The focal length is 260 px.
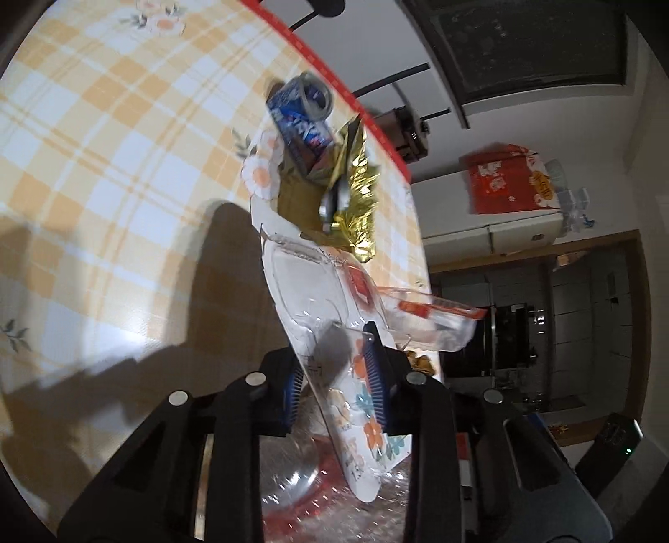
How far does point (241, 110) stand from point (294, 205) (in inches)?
3.65

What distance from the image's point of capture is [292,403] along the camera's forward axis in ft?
0.252

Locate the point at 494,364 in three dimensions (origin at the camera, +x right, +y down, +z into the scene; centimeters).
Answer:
(199.1, 120.6, 261.1)

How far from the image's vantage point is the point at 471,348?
2.854 m

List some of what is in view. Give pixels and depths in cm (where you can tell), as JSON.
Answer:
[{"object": "blue drink can", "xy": [299, 121], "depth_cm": 20.5}, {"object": "gold foil bag", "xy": [356, 201]}, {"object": "flowered card backing", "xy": [318, 301], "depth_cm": 13.3}]

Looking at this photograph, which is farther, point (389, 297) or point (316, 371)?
point (389, 297)

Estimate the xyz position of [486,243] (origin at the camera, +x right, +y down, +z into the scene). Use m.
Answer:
(0.964, -0.155, 1.442)

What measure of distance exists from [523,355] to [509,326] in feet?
1.579

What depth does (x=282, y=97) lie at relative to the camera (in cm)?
18.7

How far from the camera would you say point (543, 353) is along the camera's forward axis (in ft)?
8.265

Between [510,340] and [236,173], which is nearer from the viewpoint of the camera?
[236,173]

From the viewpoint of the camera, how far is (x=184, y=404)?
0.064m

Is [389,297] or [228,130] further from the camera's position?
[389,297]

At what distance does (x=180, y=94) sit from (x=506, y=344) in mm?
3877

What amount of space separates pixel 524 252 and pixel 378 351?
1.975 m

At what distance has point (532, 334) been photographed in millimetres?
2684

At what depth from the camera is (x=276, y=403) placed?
2.85 inches

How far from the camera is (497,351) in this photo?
2915 millimetres
